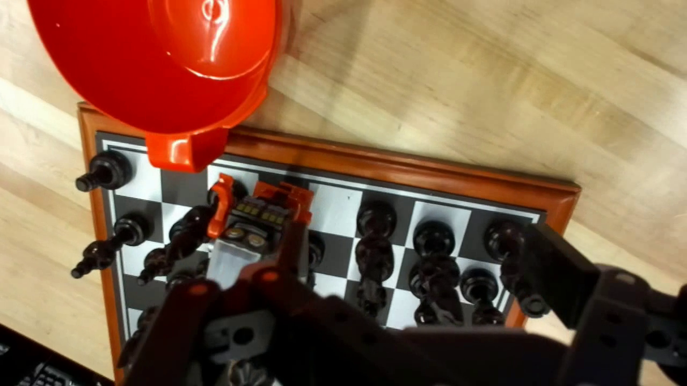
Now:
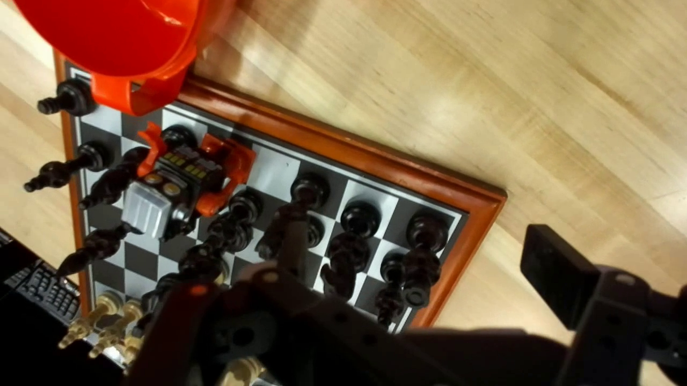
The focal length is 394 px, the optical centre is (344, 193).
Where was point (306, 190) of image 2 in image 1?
[376, 219]
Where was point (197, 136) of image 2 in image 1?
[247, 187]
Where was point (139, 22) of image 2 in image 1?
[177, 81]
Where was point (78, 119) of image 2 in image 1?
[112, 192]
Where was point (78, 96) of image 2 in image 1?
[115, 167]
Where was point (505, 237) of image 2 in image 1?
[580, 230]
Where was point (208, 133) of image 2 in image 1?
[260, 180]
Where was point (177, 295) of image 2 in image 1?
on the gripper
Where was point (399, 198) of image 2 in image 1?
[471, 210]
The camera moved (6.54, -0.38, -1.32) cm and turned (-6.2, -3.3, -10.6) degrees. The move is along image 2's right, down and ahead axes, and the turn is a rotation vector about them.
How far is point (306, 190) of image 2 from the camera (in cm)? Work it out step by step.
Same point in image 1: (376, 219)
Lens distortion: small
Without the rotation = (376, 219) rotated by (6.2, 3.3, 10.6) degrees = (397, 184)
Parallax in x = 397 - 306 = 91 px
Pixels from centre = 397 - 344 = 53 px
Depth = (focal length * move right - pixels from centre * move ahead) / parallax = (394 * 6.54 - 53 * (-1.32)) / 91 = (2576.76 - (-69.96)) / 91 = 2646.72 / 91 = 29.1 cm
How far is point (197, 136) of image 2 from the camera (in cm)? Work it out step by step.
Same point in image 1: (247, 187)
Lens distortion: small
Without the rotation = (247, 187) rotated by (6.2, 3.3, 10.6) degrees = (276, 129)
Parallax in x = 276 - 197 = 79 px
Pixels from centre = 276 - 344 = -68 px
Depth = (focal length * move right - pixels from centre * move ahead) / parallax = (394 * 6.54 - (-68) * (-1.32)) / 79 = (2576.76 - 89.76) / 79 = 2487 / 79 = 31.5 cm
